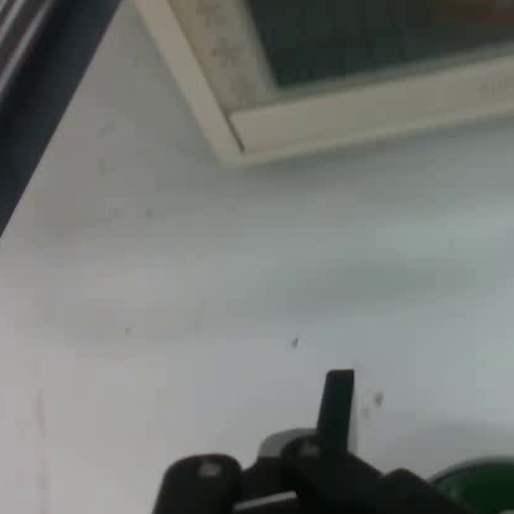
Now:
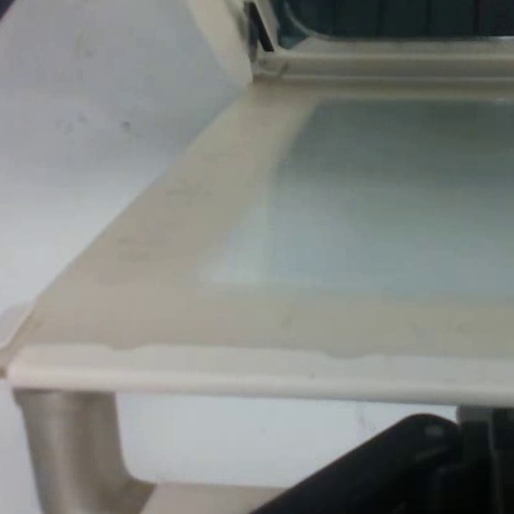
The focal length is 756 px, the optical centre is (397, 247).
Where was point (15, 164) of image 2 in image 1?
[82, 255]
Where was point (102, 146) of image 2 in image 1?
[142, 231]
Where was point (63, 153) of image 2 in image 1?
[115, 241]
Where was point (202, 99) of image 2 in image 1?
[207, 188]
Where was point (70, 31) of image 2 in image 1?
[104, 163]
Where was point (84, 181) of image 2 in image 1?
[134, 256]
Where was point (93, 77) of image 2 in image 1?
[126, 189]
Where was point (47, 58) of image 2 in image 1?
[90, 183]
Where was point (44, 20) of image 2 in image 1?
[83, 160]
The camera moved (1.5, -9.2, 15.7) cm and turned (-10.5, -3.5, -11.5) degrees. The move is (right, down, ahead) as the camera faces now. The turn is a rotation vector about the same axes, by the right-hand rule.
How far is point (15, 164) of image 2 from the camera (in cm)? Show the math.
In image 1: (82, 255)
Lens distortion: too large to triangulate
Estimated depth ≈ 38.3 cm
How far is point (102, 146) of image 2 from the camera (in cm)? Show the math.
In image 1: (142, 231)
Lens distortion: small
Without the rotation = (142, 231) rotated by (10.5, 3.5, 11.5) degrees = (208, 46)
Disparity in x = 208 − 102 = 106 px
Pixels from centre = 208 − 397 = -189 px
Depth = (focal length × move right − pixels from centre × move ahead) / disparity = (756 × 1.5 − (-189) × 15.7) / 106 = (1134 − (-2967.3)) / 106 = 4101.3 / 106 = 38.7 cm
